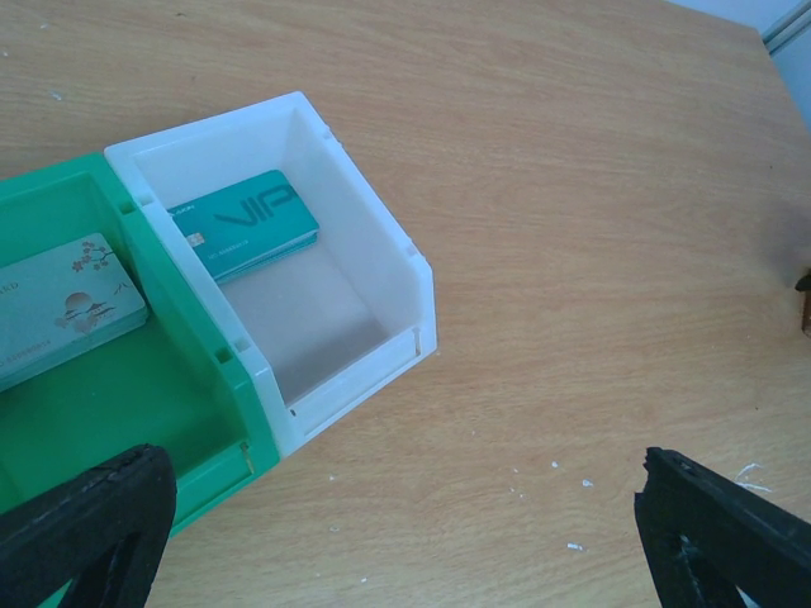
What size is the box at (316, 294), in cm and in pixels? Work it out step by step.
Real size ≈ 18.2 cm
Opposite edges: (213, 118), (373, 391)
Size in the image = sqrt((373 - 213)^2 + (391 - 118)^2) = 316 px
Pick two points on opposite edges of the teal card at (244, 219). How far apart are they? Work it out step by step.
Real size ≈ 5.7 cm
Opposite edges: (230, 186), (263, 264)
Size in the image = sqrt((263 - 230)^2 + (264 - 186)^2) = 85 px
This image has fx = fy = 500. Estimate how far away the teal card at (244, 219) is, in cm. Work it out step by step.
Depth = focal length * real size / size in the image = 500 * 5.7 / 85 = 33.5 cm
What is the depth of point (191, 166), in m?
0.29
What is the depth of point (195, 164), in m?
0.29
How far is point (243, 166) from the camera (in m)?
0.32
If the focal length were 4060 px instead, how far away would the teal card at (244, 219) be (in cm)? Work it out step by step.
Depth = focal length * real size / size in the image = 4060 * 5.7 / 85 = 272.3 cm
